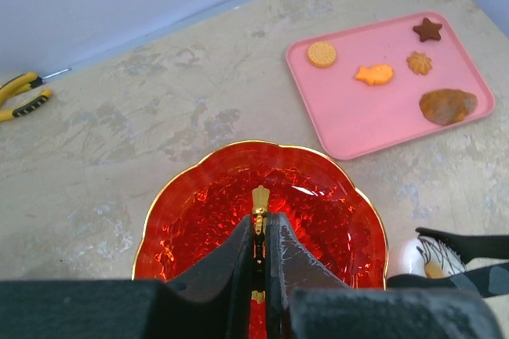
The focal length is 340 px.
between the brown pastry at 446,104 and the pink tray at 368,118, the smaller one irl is the brown pastry.
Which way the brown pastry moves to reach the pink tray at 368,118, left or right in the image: left.
